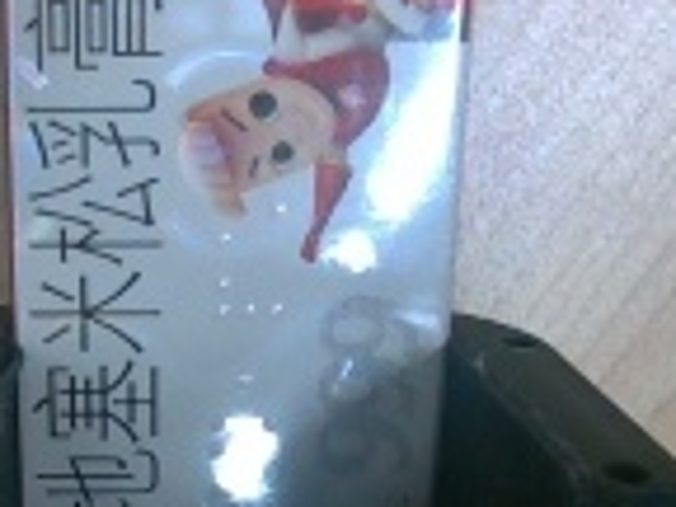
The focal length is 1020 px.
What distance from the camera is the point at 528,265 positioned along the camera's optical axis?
0.118 meters

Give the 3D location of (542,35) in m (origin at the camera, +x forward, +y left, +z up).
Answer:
(0.115, -0.020, 0.022)

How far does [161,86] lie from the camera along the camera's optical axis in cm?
7.8

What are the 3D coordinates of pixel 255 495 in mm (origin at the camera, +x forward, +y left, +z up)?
(85, 7, -20)

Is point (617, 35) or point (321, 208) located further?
point (617, 35)

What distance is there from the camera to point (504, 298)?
0.118 meters

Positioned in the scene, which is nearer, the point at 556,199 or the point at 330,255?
the point at 330,255

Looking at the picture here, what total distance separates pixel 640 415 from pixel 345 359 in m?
0.052

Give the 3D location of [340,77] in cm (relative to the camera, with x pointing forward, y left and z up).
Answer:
(8.0, 0.0, 1.3)

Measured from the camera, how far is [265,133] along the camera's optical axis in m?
0.080

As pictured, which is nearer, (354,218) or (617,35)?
(354,218)

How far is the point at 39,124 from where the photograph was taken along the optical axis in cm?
7.7

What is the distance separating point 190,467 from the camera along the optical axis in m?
0.084

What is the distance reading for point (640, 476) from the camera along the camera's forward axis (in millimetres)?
75

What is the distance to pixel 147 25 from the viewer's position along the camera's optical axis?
0.252 ft

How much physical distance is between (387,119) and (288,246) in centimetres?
1.2

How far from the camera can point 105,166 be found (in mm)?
78

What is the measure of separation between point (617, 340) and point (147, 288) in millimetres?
61

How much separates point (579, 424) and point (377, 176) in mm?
24

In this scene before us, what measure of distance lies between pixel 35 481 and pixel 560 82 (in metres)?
0.069

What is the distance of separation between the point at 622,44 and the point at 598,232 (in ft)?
0.064
